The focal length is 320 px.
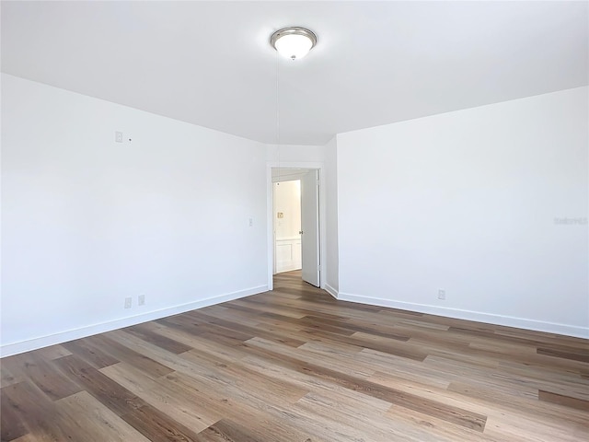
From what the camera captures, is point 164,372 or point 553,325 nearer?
point 164,372

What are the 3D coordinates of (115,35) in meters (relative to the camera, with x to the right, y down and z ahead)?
(-1.28, -1.32, 2.30)

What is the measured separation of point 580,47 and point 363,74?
164 centimetres

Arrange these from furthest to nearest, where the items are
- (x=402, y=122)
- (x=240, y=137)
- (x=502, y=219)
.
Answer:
(x=240, y=137), (x=402, y=122), (x=502, y=219)

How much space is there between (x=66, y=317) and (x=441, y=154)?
4.62 metres

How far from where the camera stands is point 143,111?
3.87 m

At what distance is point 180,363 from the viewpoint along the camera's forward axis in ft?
9.05

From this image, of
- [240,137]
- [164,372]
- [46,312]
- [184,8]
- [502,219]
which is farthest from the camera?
[240,137]

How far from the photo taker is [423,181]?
4.22 meters

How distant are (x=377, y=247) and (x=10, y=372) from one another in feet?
13.5

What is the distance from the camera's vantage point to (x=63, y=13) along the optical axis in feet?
6.79

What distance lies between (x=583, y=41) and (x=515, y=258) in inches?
84.4

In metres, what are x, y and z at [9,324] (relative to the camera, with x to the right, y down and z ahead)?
(-2.57, 0.93, 2.90)

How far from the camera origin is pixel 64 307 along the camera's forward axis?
3.24m

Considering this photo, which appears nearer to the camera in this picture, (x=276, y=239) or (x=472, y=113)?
(x=472, y=113)

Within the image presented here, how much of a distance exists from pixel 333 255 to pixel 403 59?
128 inches

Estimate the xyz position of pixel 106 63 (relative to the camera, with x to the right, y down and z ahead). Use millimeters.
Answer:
(-1590, -1325, 2719)

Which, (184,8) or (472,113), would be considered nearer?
(184,8)

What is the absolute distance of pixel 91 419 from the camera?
1974 mm

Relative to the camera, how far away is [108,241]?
3.55 m

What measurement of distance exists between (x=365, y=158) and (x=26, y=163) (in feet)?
13.0

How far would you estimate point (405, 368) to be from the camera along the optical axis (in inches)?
103

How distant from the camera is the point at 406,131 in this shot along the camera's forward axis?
4.33 metres
